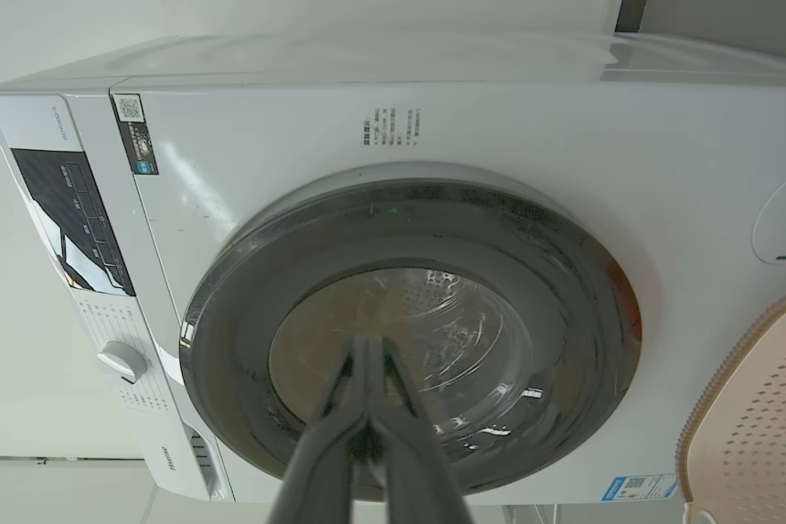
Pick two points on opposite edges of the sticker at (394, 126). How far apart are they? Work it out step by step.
True size ≈ 4.9 cm
Endpoints: (362, 126), (421, 126)
Size in pixels = 421 - 362 = 59 px
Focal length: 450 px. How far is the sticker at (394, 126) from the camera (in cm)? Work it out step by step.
Distance = focal length × true size / size in pixels = 450 × 4.9 / 59 = 37.4 cm
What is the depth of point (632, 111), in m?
0.37
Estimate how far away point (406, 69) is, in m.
0.41
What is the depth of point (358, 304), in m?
0.53
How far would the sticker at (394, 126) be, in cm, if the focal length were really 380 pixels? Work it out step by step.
Distance = focal length × true size / size in pixels = 380 × 4.9 / 59 = 31.6 cm
